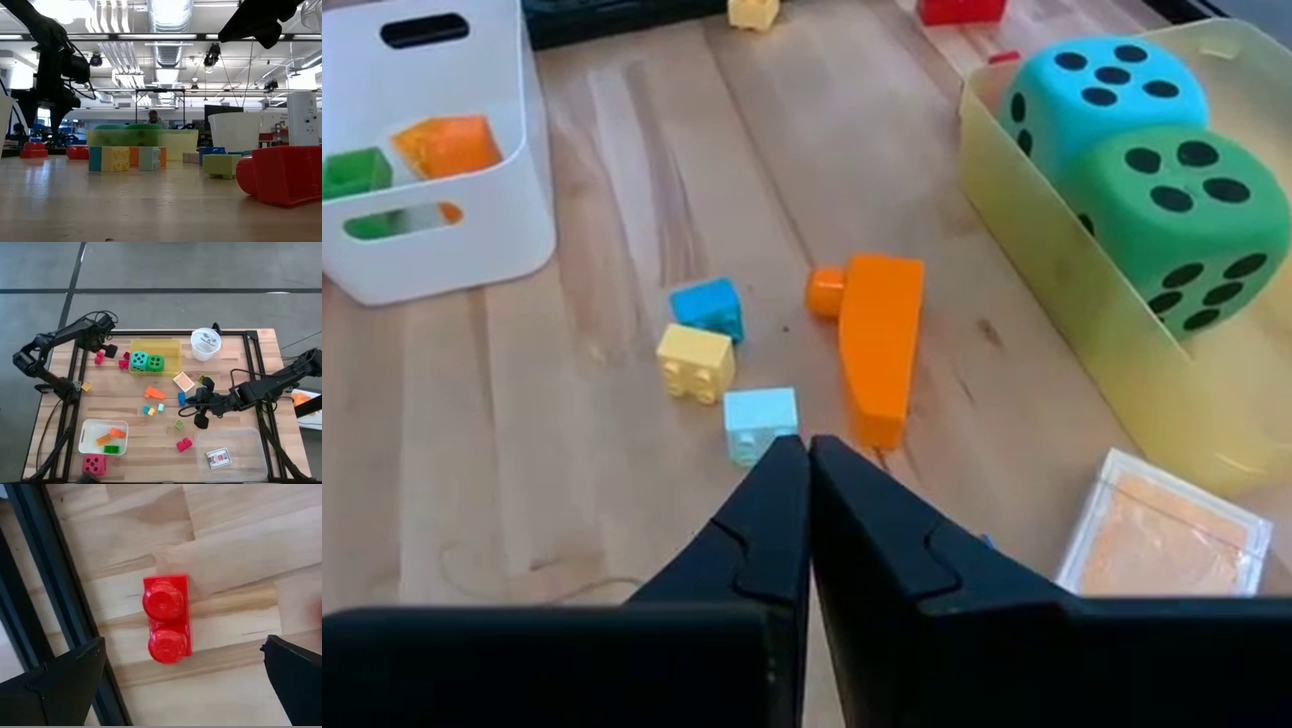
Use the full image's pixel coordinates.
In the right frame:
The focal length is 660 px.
Question: What is the distance between the camera and the white slotted bin near (415, 193)? Give it in inches. No need to be exact.
Answer: 12 inches

Question: What's the camera's distance to the translucent yellow tray near (1163, 385)? Give it in inches. No need to be exact.
Answer: 11 inches

Question: What's the range from the camera to the orange wedge near (876, 338)? Give it in inches. No need to be exact.
Answer: 12 inches

Question: Find the distance between the green die near (1190, 212) and the camera. Give it in inches. No need to be exact.
Answer: 12 inches

Question: what depth is the pale blue cube near (758, 423) at
Give it in inches. No need to be exact.
Answer: 11 inches

Question: distance from the yellow cube near (694, 362) to the white slotted bin near (415, 193)? Give it in inches. No need to be exact.
Answer: 6 inches

Question: Compute the depth of the yellow cube near (694, 362) in camera coordinates. Give it in inches. No need to be exact.
Answer: 12 inches

